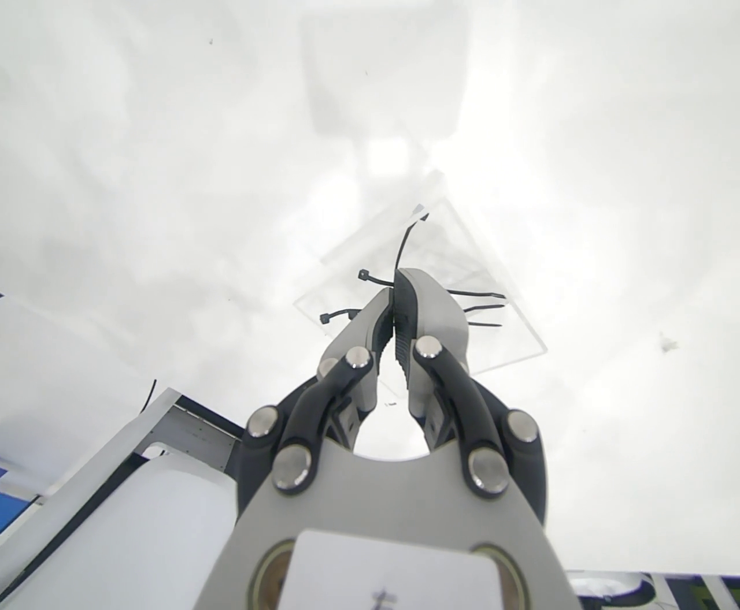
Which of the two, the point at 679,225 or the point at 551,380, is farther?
the point at 551,380

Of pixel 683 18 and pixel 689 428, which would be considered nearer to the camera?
pixel 683 18

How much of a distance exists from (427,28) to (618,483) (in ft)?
1.272

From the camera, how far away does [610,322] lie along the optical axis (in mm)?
156

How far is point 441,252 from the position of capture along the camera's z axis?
0.148 m

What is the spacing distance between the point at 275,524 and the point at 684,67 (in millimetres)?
186

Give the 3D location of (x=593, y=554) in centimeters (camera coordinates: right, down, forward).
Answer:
(28.2, 37.8, 35.9)

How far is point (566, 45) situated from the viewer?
0.095 metres

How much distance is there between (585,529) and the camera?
31.8cm

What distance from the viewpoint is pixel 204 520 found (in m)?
0.311

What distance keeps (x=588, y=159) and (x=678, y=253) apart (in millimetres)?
71

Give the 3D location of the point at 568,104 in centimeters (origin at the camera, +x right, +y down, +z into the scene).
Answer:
(7.1, -7.3, 10.4)

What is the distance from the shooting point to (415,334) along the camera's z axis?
95mm

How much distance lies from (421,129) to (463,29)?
0.114 feet

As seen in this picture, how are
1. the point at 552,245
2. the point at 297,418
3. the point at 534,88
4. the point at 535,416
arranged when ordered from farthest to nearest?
the point at 535,416
the point at 552,245
the point at 534,88
the point at 297,418

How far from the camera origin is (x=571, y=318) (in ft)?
0.520

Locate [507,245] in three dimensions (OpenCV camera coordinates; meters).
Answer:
(0.062, -0.021, 0.139)

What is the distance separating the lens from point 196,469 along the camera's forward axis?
1.074 ft

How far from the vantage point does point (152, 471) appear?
302 millimetres

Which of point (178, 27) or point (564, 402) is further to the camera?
point (564, 402)

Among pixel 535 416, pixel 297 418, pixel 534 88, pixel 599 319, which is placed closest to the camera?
pixel 297 418

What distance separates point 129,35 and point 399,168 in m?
0.133

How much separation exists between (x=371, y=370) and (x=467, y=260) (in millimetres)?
93
